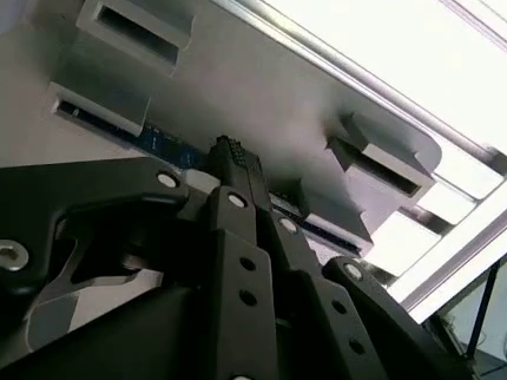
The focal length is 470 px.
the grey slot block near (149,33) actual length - 3.4 cm.
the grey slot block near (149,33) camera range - 15.9 cm.
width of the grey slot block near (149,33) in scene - 1.6 cm.
